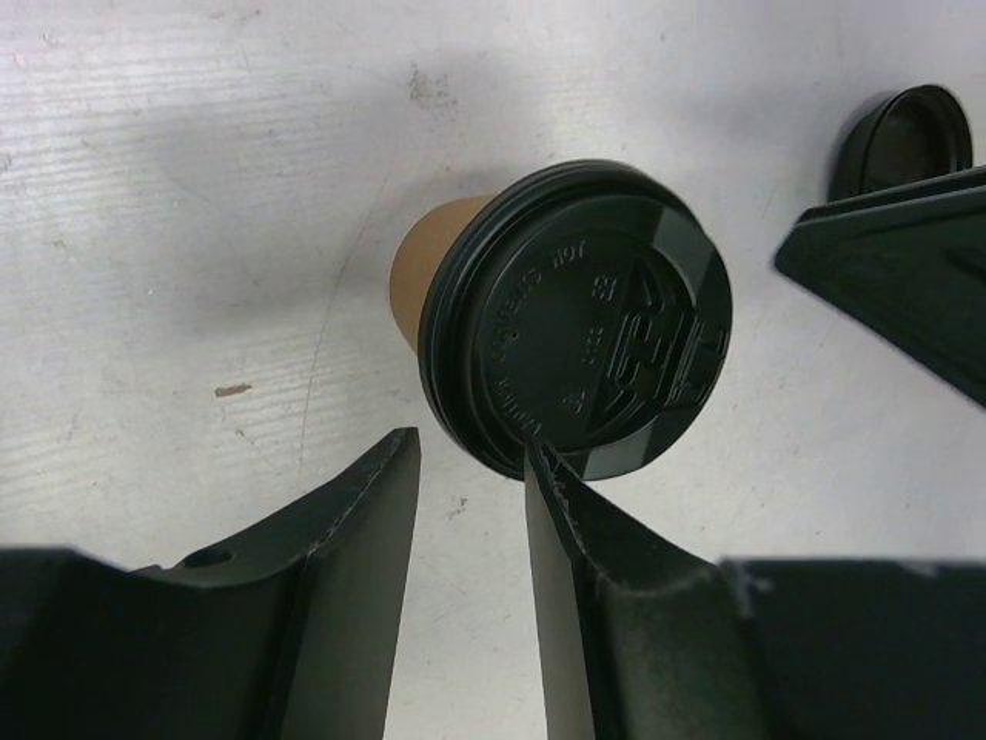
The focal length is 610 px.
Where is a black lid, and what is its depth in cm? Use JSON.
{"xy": [576, 316], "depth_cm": 15.2}
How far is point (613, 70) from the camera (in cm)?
24.5
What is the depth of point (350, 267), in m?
0.22
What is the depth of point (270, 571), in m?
0.07
